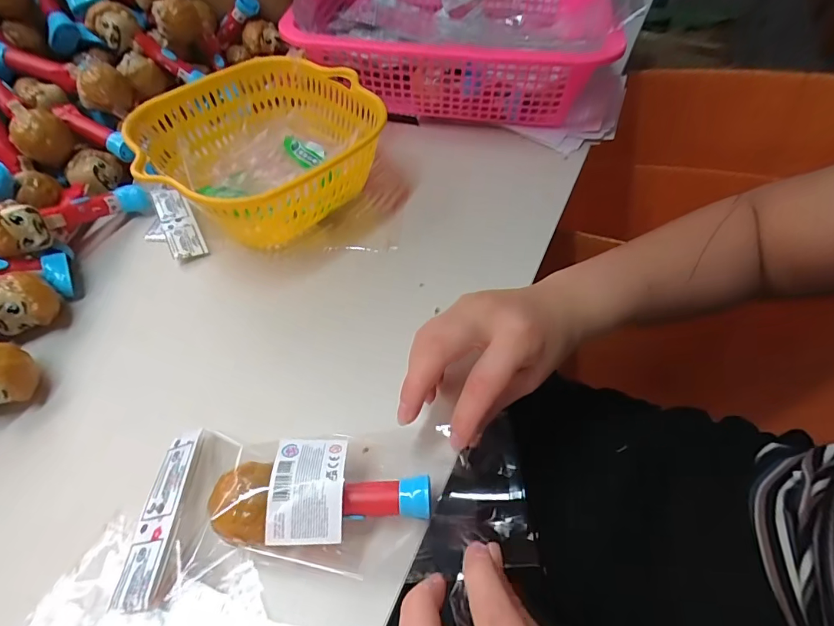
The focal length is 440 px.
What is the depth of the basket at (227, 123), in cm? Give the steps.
Endpoints: (123, 125), (385, 125)
Real size ~ 25.1 cm
Size in pixels = 385 - 123 = 262 px
Depth = focal length * real size / size in pixels = 440 * 25.1 / 262 = 42.2 cm
